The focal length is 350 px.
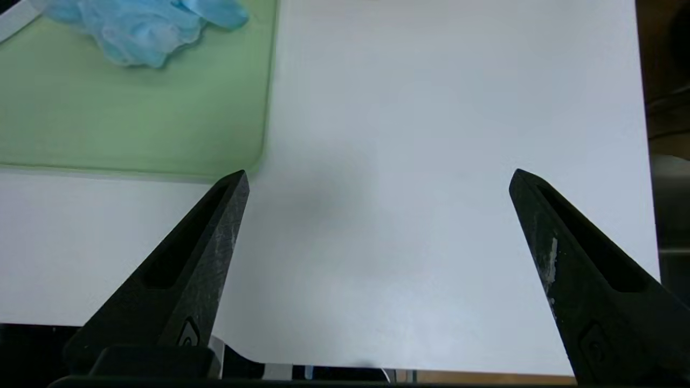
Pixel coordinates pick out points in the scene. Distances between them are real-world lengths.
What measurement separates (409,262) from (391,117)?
14.8 centimetres

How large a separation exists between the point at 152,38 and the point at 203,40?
0.070 metres

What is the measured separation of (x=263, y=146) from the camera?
35.1cm

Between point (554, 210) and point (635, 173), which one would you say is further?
point (635, 173)

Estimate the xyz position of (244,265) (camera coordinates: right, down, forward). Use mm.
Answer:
(-98, 66, 332)

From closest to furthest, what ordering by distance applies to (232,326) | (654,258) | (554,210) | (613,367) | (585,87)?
1. (613,367)
2. (554,210)
3. (232,326)
4. (654,258)
5. (585,87)

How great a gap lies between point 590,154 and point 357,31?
278mm

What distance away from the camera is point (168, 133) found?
34.9 centimetres

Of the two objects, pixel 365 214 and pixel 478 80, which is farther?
pixel 478 80

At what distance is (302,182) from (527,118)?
245 mm

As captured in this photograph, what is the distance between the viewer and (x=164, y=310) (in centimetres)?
6.7

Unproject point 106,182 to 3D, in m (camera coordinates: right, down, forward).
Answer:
(-0.236, -0.013, 0.340)

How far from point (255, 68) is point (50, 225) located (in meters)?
0.250

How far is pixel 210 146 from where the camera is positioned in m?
0.349

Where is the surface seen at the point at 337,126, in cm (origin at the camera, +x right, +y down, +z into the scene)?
(-1.1, -7.1, 35.8)

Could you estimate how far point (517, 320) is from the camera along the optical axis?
333 mm

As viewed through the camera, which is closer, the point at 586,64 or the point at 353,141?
the point at 353,141

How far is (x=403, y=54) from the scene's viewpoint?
37.4 cm

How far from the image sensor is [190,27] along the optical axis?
319mm

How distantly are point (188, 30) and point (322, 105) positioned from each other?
0.141m

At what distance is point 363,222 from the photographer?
13.51 inches

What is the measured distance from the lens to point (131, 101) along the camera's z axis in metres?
0.353

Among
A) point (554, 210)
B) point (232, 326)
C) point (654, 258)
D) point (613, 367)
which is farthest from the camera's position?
point (654, 258)
